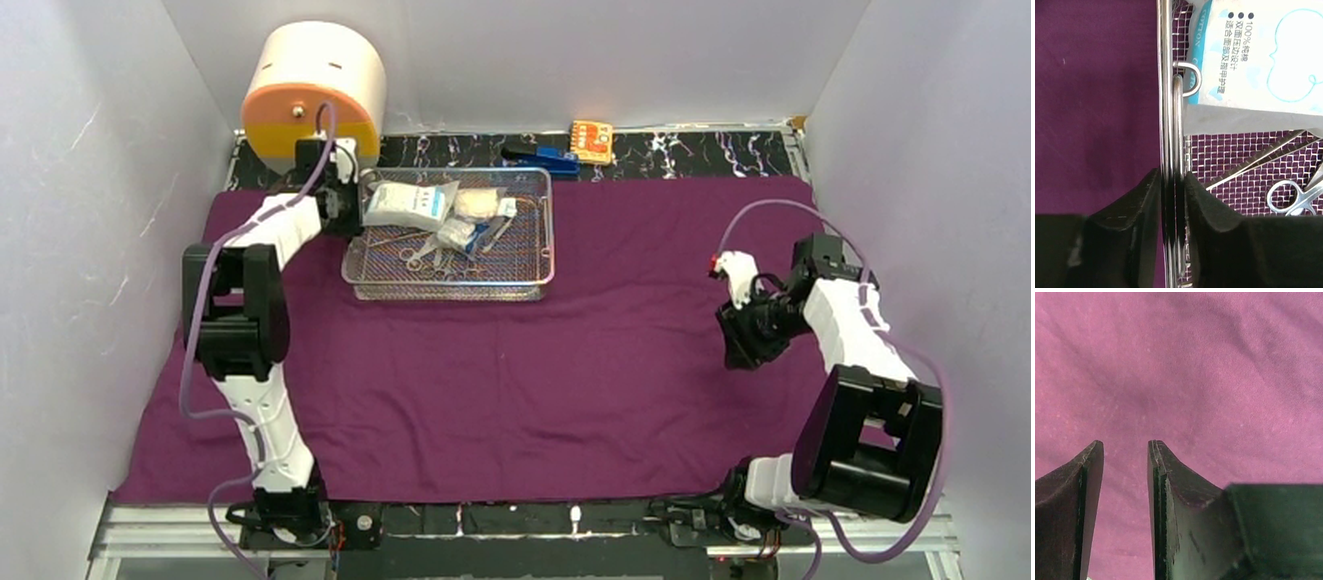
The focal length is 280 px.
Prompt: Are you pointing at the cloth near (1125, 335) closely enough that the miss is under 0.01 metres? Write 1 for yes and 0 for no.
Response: 0

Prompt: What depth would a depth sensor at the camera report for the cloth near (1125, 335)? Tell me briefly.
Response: About 0.174 metres.

